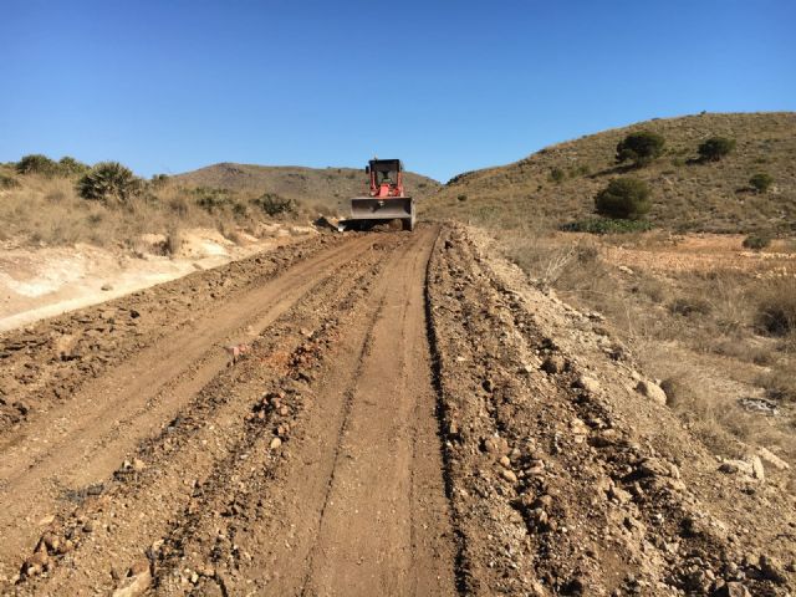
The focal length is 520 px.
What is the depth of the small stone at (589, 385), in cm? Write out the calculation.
Edge pixels: (576, 379), (599, 390)
Physical size ≈ 27.3 cm
Size in pixels = sqrt((599 - 576)^2 + (390 - 379)^2) = 25 px
Depth = focal length * physical size / size in pixels = 520 * 27.3 / 25 = 567.8 cm
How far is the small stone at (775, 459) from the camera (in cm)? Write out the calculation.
Edge pixels: (758, 449), (788, 469)
Physical size ≈ 36.4 cm
Size in pixels = sqrt((788 - 758)^2 + (469 - 449)^2) = 36 px
Depth = focal length * physical size / size in pixels = 520 * 36.4 / 36 = 525.8 cm
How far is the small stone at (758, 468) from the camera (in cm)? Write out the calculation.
Edge pixels: (755, 455), (760, 481)
Physical size ≈ 23.3 cm
Size in pixels = sqrt((760 - 755)^2 + (481 - 455)^2) = 26 px
Depth = focal length * physical size / size in pixels = 520 * 23.3 / 26 = 466.0 cm
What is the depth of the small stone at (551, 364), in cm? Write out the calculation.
Edge pixels: (541, 364), (565, 364)
Physical size ≈ 28.4 cm
Size in pixels = 565 - 541 = 24 px
Depth = focal length * physical size / size in pixels = 520 * 28.4 / 24 = 615.3 cm
